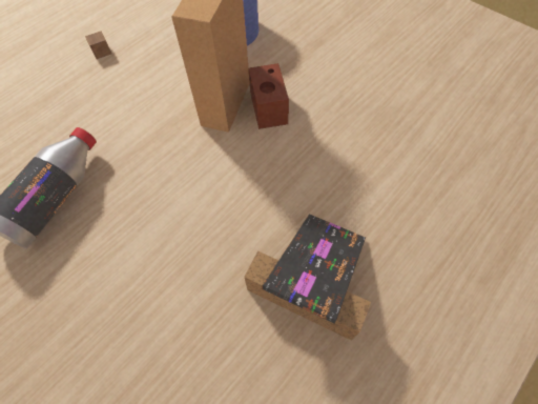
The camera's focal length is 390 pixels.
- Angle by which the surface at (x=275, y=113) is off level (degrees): 90
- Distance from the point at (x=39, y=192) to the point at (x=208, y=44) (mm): 252
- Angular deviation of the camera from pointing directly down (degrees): 29
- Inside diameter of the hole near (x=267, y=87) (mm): 21
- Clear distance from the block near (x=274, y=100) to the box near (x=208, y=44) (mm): 7
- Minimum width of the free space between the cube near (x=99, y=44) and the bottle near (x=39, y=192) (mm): 170
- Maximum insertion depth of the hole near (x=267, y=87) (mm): 9
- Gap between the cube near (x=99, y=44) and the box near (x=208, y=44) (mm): 191
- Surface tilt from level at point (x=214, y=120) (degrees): 90
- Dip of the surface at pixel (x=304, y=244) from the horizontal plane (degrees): 31
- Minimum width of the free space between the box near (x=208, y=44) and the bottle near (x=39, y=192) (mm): 135
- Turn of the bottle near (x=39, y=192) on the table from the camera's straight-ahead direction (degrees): 26
